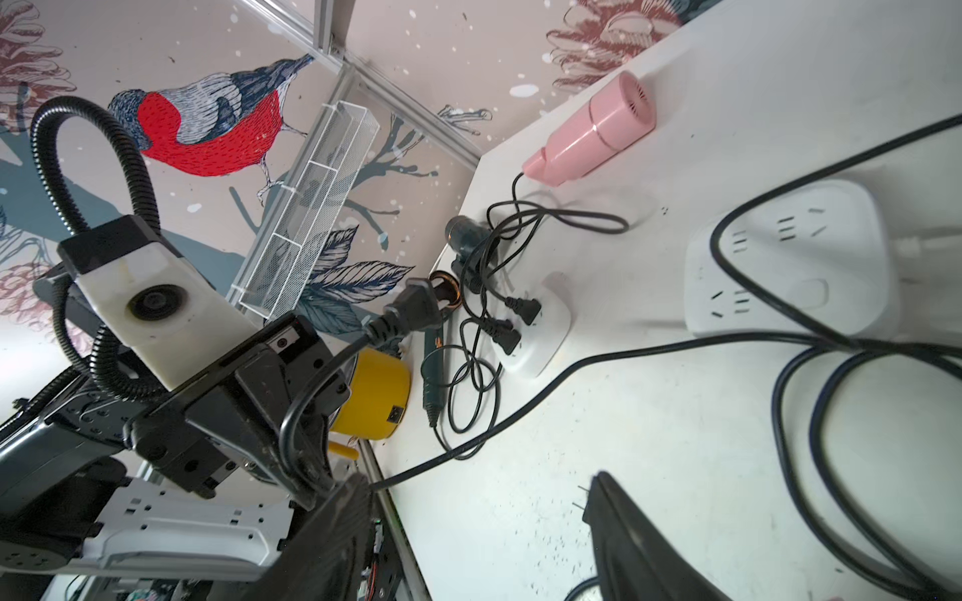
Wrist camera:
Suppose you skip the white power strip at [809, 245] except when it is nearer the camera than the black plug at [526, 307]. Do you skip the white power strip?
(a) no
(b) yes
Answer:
(a) no
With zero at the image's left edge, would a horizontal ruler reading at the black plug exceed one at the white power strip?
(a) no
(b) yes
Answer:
(a) no
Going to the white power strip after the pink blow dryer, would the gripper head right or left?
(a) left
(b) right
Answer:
(b) right
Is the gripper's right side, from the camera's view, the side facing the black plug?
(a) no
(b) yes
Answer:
(b) yes
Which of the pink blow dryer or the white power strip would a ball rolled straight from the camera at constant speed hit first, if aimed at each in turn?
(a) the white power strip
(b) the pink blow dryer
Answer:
(a) the white power strip
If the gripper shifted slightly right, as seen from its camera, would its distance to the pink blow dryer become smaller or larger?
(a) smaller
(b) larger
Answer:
(a) smaller
